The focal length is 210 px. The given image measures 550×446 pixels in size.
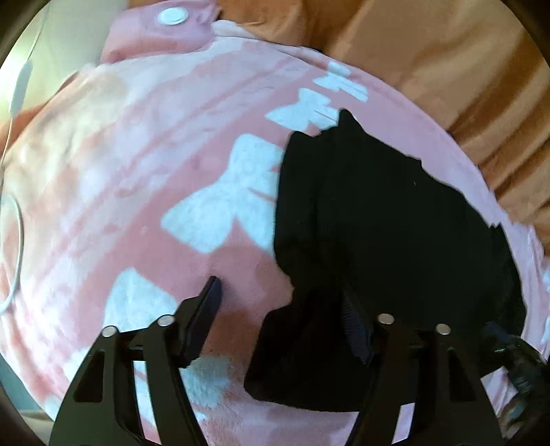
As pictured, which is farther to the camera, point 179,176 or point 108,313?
point 179,176

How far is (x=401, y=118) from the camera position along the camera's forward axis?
0.265 m

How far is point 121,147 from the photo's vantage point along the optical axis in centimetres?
14.7

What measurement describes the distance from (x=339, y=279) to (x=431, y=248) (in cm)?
11.2

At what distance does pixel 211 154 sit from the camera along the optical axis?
0.528 ft

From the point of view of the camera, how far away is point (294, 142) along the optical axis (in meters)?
0.182

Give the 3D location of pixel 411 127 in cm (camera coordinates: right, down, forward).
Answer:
(22.7, -16.2, 26.2)

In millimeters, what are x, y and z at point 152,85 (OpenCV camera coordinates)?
(-155, -183, 195)

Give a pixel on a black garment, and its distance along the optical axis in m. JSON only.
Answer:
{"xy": [384, 219], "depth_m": 0.162}

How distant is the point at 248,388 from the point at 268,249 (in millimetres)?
89

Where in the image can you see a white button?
(172,15)

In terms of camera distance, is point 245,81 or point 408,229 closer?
point 408,229

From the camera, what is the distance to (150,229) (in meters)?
0.125

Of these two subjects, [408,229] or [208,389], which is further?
[408,229]

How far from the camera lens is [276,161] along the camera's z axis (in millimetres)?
172

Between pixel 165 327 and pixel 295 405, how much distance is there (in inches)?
3.56

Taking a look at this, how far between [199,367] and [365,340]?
0.295 ft

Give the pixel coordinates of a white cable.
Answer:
[21, 244]

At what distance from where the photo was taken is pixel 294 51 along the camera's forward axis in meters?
0.278

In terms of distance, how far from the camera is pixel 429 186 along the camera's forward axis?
0.642 ft
